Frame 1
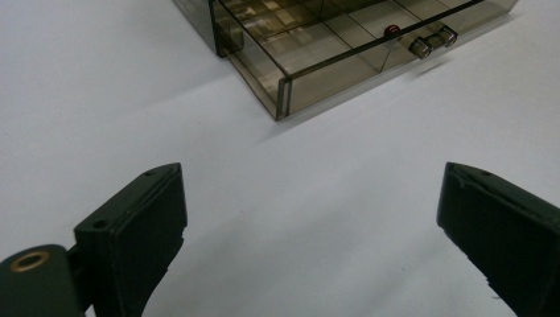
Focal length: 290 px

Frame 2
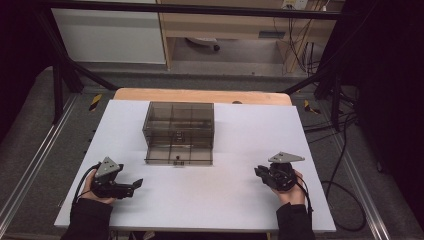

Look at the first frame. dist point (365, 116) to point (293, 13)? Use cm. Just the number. 10.3
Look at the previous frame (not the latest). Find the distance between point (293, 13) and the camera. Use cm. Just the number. 21.2
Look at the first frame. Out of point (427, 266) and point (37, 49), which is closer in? point (427, 266)
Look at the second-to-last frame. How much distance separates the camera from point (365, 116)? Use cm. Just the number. 16.6
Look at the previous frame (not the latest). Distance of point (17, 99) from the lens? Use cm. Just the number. 16.3
